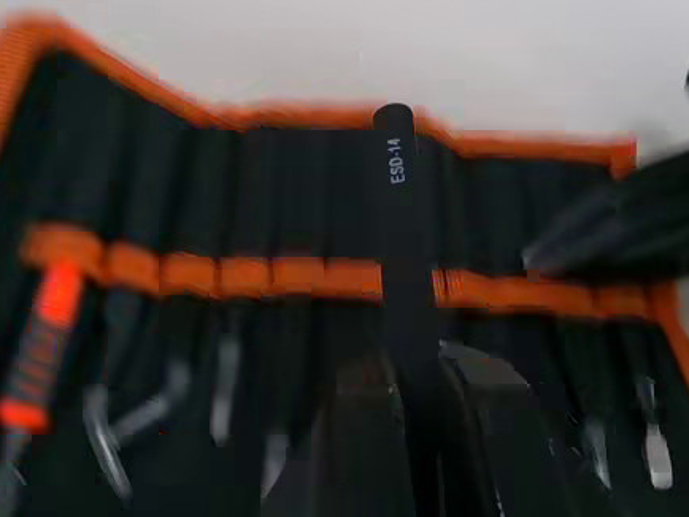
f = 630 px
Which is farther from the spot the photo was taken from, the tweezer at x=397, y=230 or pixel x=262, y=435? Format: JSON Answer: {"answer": "pixel x=262, y=435"}
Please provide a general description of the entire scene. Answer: A black fabric tool roll with orange trim lies open on a pale surface, with several hand tools held in its pockets. In front of it, dark gripper fingers are positioned around a slender black tool marked "ESD-14". Much of the image is blurred, and another dark, pointed object enters from the right.
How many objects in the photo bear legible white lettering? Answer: One.
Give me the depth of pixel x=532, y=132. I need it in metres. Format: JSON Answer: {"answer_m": 0.234}
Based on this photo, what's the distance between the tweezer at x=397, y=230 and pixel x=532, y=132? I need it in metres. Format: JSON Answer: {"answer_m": 0.147}
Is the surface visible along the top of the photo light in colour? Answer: Yes, it is.
